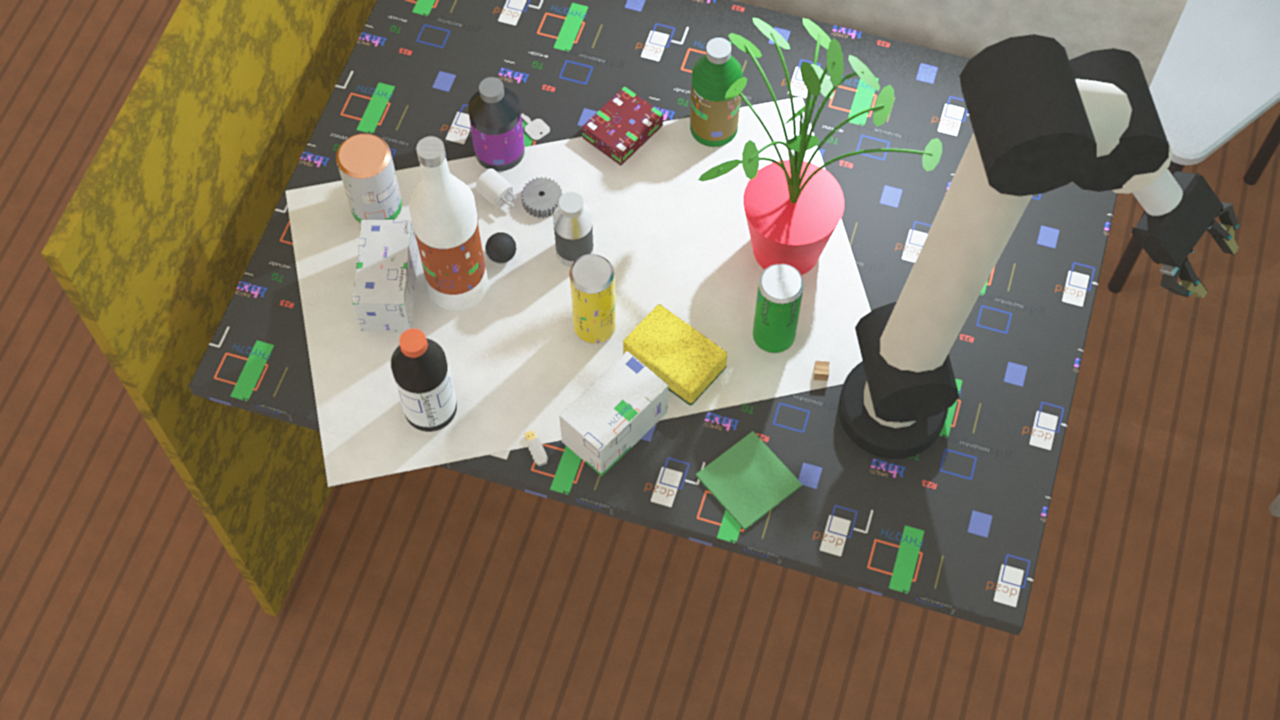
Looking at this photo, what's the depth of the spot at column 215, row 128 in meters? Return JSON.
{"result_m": 2.10}
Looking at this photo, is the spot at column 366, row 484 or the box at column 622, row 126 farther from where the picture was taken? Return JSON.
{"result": "spot at column 366, row 484"}
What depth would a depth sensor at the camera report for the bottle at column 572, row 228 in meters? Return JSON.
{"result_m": 2.04}
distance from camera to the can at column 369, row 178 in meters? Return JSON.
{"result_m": 2.05}
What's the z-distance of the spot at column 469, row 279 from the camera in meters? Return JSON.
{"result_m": 2.04}
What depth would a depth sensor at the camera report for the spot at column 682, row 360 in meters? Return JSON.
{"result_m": 2.02}
